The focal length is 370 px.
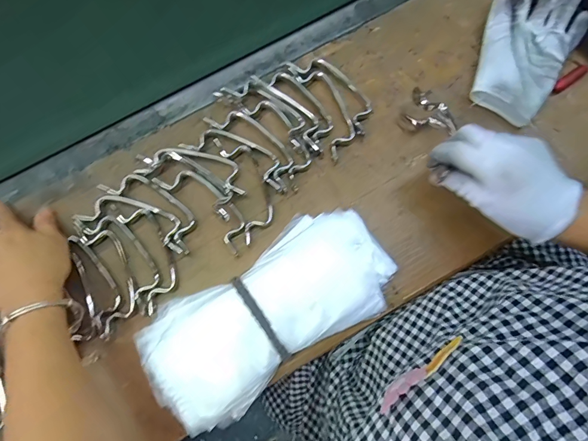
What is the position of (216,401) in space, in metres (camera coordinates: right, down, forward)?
(-0.074, 0.171, 0.348)

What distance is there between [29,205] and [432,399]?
449 mm

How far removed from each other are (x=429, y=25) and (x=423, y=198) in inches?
8.82

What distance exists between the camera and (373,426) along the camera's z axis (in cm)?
23.9

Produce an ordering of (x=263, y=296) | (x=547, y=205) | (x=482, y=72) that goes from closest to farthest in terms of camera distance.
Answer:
(x=547, y=205) < (x=263, y=296) < (x=482, y=72)

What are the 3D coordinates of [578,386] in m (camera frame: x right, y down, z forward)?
(0.144, 0.084, 0.187)

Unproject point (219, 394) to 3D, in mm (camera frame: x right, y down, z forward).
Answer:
(-71, 166, 351)

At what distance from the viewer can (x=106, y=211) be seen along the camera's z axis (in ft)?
1.351

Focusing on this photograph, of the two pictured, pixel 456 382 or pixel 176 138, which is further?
pixel 176 138

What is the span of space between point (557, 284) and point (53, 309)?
16.44 inches

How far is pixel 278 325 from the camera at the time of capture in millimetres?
371

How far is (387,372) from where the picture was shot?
13.23 inches

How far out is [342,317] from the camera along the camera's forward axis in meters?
0.375

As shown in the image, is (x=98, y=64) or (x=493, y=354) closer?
(x=493, y=354)

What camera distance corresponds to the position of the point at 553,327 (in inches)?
9.08

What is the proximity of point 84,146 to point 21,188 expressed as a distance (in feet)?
0.285

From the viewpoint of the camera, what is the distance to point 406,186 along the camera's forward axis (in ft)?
1.374

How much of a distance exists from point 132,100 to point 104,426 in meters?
0.395

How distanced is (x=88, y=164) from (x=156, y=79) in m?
0.151

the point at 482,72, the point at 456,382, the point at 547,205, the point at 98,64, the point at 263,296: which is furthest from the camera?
the point at 98,64

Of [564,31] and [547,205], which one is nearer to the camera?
[547,205]

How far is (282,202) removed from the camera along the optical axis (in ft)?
1.385

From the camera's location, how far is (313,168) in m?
0.428
